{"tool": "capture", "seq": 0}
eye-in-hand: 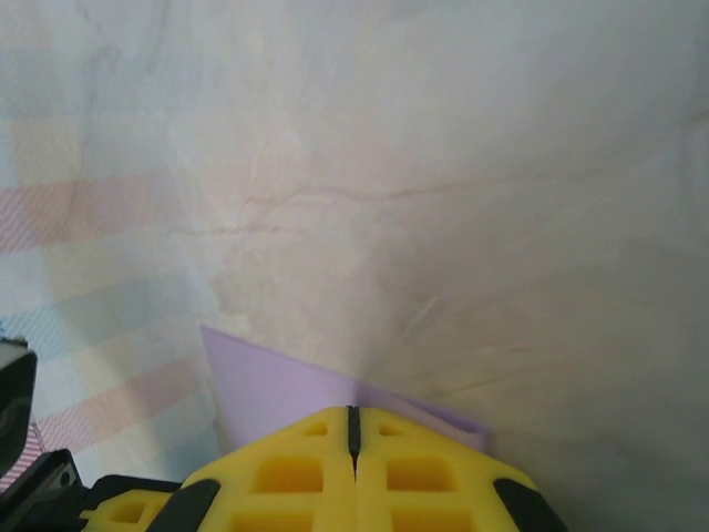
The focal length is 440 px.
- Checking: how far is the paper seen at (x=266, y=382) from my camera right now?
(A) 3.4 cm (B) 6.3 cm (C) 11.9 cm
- (C) 11.9 cm
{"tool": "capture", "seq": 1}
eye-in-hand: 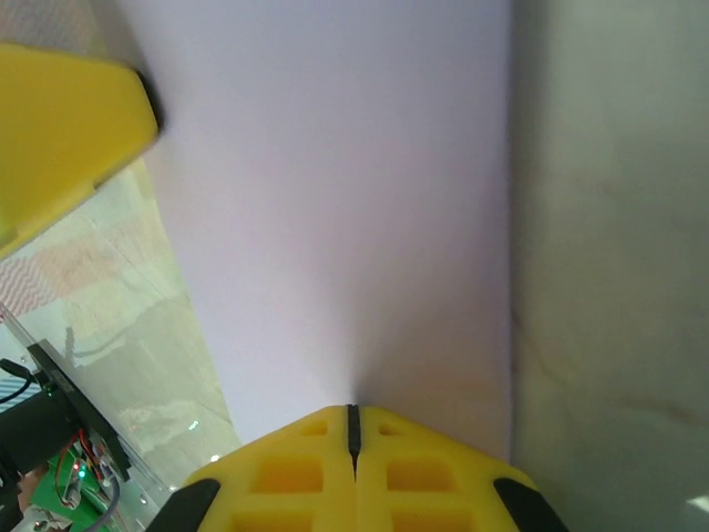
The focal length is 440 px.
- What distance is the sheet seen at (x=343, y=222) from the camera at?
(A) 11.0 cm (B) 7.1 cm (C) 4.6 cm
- (B) 7.1 cm
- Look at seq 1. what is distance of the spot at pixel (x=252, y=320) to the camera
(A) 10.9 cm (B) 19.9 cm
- (A) 10.9 cm
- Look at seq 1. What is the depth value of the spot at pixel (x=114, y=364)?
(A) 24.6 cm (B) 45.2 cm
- (A) 24.6 cm
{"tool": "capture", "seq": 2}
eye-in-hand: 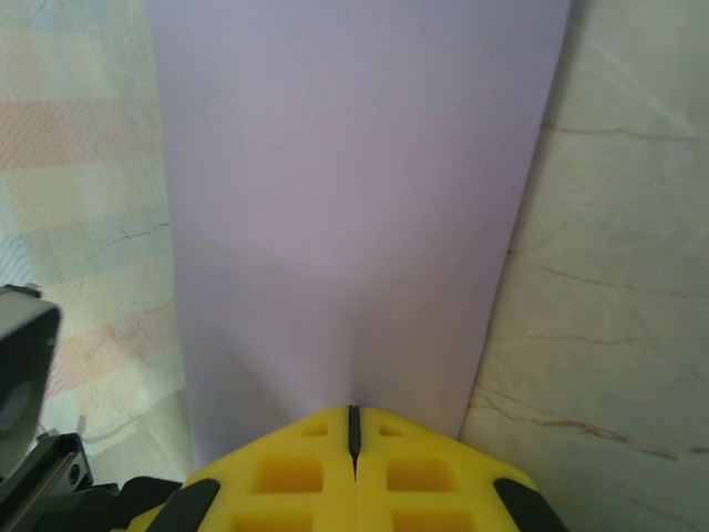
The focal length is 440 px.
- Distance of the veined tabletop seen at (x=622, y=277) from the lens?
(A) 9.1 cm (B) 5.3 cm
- (B) 5.3 cm
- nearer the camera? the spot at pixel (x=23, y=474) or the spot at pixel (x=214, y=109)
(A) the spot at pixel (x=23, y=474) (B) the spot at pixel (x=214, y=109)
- (B) the spot at pixel (x=214, y=109)
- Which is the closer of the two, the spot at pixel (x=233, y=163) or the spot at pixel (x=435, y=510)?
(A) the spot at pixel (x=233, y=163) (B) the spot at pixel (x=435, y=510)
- (B) the spot at pixel (x=435, y=510)
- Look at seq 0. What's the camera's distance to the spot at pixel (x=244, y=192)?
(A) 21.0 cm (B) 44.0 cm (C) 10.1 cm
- (C) 10.1 cm
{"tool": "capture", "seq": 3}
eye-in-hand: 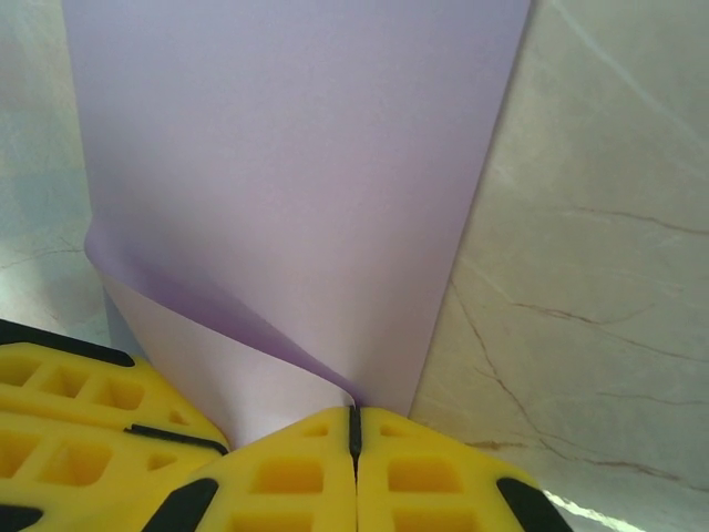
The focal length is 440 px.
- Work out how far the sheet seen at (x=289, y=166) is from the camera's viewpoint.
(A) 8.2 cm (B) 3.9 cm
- (A) 8.2 cm
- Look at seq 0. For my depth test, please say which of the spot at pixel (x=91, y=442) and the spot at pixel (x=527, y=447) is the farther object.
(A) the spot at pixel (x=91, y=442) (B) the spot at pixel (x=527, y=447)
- (A) the spot at pixel (x=91, y=442)
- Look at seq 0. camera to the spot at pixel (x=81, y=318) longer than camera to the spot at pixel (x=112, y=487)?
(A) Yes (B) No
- (A) Yes
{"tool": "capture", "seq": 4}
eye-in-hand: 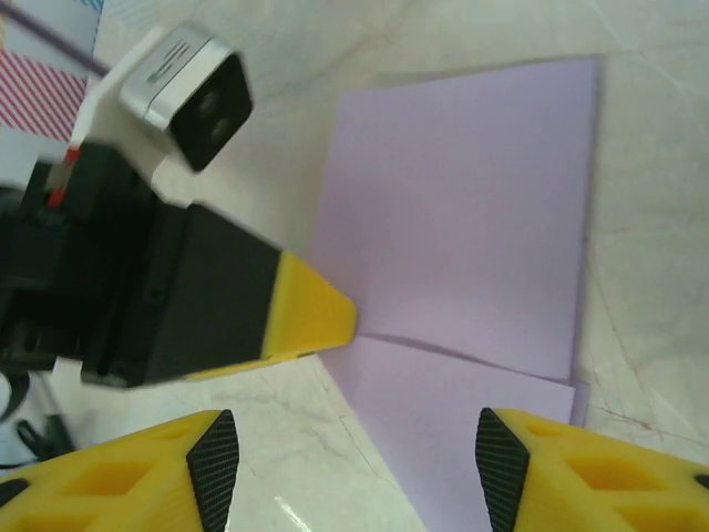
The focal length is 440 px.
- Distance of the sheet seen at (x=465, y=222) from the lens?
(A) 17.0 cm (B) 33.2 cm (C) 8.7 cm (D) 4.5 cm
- (A) 17.0 cm
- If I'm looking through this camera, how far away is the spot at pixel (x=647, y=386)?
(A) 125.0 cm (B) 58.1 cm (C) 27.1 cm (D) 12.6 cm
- (D) 12.6 cm
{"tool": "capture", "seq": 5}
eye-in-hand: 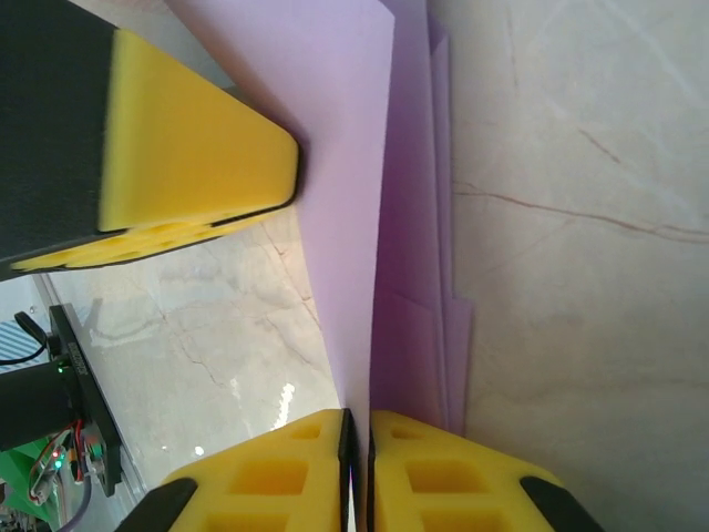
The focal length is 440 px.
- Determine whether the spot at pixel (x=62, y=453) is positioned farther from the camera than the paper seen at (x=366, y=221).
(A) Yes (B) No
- (A) Yes
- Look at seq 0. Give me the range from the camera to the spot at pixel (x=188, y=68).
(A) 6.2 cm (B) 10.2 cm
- (B) 10.2 cm
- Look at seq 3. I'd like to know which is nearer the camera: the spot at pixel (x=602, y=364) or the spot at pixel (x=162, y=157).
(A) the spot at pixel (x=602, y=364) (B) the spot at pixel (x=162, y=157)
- (A) the spot at pixel (x=602, y=364)
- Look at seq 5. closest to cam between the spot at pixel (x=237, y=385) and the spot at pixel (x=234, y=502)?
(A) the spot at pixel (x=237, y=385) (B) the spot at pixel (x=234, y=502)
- (B) the spot at pixel (x=234, y=502)
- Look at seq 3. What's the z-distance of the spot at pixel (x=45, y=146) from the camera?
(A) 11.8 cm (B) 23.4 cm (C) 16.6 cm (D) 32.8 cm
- (A) 11.8 cm
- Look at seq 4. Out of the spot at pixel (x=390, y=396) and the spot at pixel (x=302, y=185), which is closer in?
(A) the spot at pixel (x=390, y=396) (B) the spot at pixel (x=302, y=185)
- (A) the spot at pixel (x=390, y=396)
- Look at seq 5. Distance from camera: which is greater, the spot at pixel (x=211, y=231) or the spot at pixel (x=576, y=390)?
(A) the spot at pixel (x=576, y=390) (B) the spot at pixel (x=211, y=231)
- (B) the spot at pixel (x=211, y=231)
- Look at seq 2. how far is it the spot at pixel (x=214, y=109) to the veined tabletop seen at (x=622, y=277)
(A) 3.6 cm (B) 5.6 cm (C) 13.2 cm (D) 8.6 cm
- (D) 8.6 cm
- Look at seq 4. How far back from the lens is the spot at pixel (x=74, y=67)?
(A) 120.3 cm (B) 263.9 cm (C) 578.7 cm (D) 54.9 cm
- (D) 54.9 cm
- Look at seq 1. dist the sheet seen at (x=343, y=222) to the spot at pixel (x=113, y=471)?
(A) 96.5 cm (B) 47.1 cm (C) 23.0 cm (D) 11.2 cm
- (B) 47.1 cm
